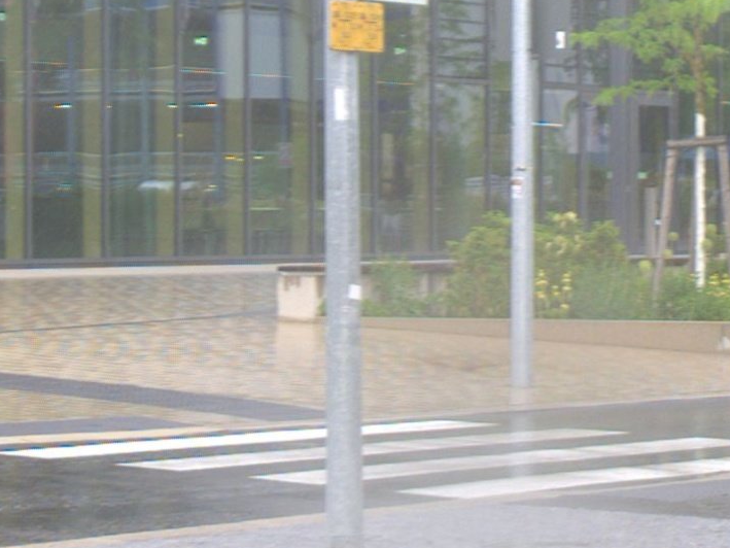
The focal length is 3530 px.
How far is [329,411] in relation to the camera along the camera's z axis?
75.6 feet

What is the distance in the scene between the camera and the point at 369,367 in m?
26.5

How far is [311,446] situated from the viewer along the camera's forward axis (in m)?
21.1

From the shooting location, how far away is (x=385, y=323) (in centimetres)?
3138

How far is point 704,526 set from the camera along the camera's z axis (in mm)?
15970

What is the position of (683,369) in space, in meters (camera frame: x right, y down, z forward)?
(2.66, 0.79, 29.82)

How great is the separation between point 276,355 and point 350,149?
72.7 ft

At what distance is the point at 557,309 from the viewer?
25.4m

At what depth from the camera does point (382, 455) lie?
19986 mm

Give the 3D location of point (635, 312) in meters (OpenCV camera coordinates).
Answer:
(2.35, 0.33, 30.86)

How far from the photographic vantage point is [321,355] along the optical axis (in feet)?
89.0

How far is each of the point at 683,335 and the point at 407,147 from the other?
67.5 feet

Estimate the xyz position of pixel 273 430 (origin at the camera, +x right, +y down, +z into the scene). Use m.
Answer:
(-0.56, 0.95, 21.64)

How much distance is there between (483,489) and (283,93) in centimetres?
2987

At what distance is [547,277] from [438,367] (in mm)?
5060

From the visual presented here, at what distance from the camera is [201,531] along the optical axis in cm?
1397
